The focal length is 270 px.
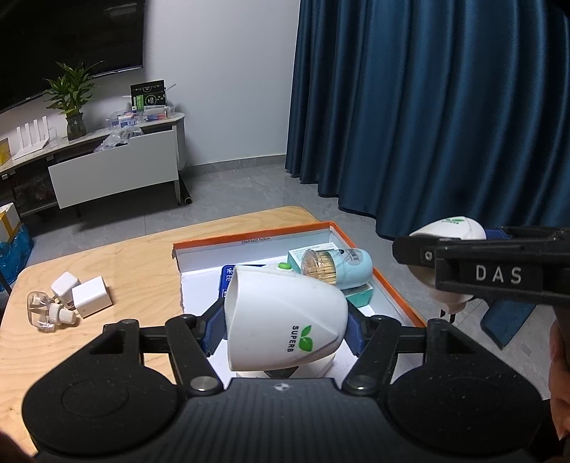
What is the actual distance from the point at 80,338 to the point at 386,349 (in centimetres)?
33.3

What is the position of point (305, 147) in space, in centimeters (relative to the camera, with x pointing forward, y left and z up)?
(146.2, -12.4, 55.8)

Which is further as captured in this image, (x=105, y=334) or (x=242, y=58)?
(x=242, y=58)

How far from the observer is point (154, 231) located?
109.7 centimetres

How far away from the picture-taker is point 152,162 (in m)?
1.001

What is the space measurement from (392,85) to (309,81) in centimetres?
55.8

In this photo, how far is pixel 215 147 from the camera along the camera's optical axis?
158.6cm

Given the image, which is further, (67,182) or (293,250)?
(67,182)

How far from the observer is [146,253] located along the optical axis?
0.381 meters

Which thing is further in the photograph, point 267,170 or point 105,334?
point 267,170

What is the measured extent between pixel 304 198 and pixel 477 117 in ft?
3.215

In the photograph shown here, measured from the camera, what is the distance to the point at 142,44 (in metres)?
0.944

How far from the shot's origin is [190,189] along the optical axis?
1.452m

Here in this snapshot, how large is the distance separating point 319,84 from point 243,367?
146.8 centimetres

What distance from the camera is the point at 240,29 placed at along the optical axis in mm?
1157

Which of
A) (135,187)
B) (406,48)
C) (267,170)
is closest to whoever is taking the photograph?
(406,48)

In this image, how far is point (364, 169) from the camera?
1.191 m

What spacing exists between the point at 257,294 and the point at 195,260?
0.850 ft

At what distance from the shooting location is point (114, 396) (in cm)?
4.6

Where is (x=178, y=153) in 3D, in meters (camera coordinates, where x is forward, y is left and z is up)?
(1.121, 0.490, 0.424)

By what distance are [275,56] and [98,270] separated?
158.6 centimetres

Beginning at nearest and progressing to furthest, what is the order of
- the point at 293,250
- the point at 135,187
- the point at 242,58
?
the point at 293,250
the point at 135,187
the point at 242,58

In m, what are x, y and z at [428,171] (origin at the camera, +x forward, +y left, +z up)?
(0.882, -0.553, 0.279)
